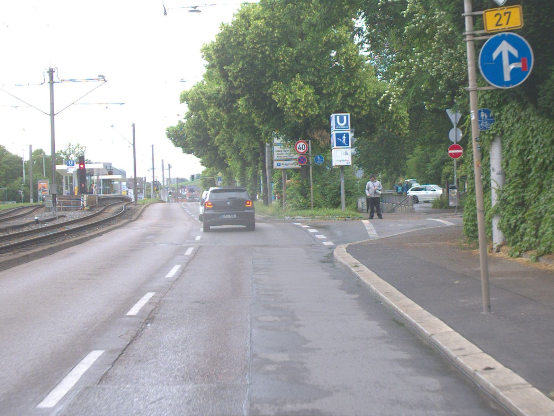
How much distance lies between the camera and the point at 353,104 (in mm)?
52999

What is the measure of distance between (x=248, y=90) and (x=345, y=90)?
5.51 metres

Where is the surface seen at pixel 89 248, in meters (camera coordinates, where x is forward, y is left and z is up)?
(29.29, 4.63, -0.99)

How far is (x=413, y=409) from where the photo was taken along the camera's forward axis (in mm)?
8482

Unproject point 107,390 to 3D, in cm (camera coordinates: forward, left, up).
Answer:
(921, 131, -140)

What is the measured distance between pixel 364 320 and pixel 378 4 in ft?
65.9

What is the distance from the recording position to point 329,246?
29.4 metres

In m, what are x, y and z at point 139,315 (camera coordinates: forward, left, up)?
(14.62, 1.70, -1.31)

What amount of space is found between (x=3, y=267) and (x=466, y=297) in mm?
9450

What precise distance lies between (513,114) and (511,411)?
1397 cm

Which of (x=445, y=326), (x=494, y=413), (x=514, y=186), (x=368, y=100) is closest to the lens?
(x=494, y=413)

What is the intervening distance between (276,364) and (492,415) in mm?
2668

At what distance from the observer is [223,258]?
25.4 metres

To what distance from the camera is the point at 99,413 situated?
833 centimetres

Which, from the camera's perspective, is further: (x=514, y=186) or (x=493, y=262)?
(x=514, y=186)

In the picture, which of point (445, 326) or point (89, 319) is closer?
point (445, 326)

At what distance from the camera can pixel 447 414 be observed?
8.41 meters

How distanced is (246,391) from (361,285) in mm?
9671

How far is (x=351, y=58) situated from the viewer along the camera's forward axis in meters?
52.4

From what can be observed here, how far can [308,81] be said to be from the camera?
52.5 metres

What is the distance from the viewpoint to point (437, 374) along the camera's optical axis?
1002 centimetres

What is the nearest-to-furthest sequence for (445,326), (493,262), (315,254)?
(445,326)
(493,262)
(315,254)

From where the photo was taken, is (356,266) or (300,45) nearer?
(356,266)
